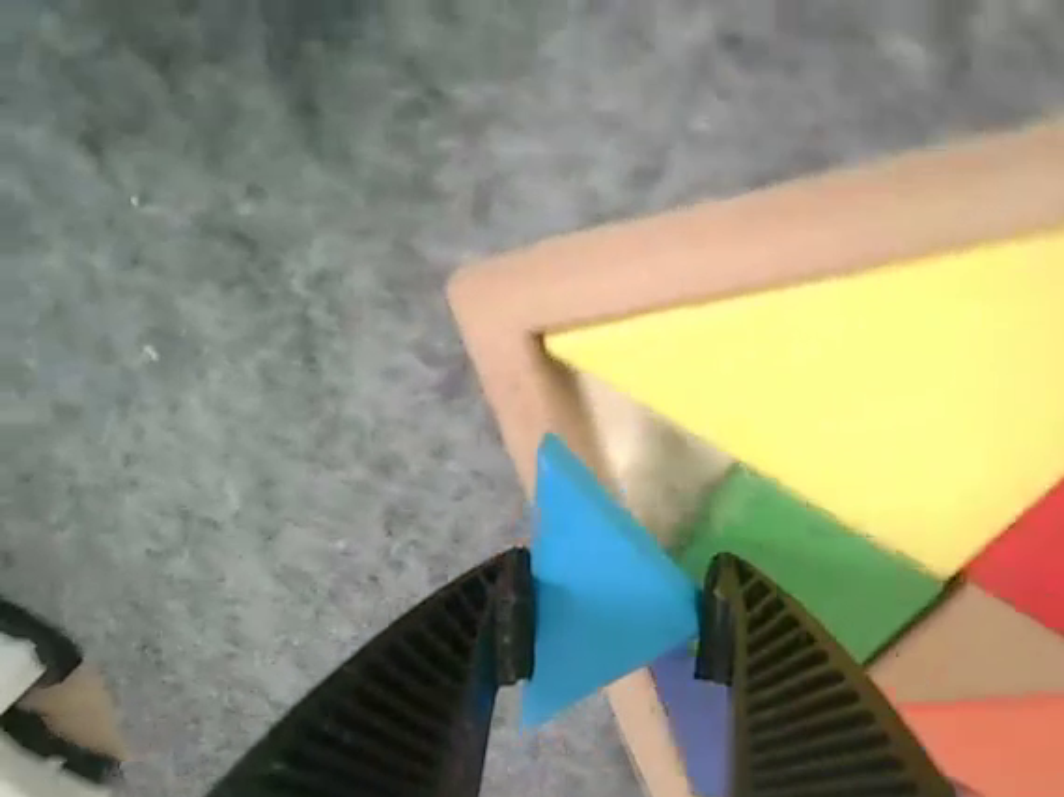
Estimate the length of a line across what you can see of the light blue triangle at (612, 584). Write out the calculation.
Real size ≈ 2.5 cm
Opposite edges: (532, 579), (696, 590)
Apparent size = √((696 − 532)² + (590 − 579)²) = 164 px
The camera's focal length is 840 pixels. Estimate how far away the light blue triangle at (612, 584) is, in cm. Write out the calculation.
Depth = focal length × real size / apparent size = 840 × 2.5 / 164 = 12.8 cm
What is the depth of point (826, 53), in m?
0.106
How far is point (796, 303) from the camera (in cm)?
11.3
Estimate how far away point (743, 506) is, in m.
0.129
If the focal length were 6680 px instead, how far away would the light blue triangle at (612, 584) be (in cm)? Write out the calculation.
Depth = focal length × real size / apparent size = 6680 × 2.5 / 164 = 101.8 cm
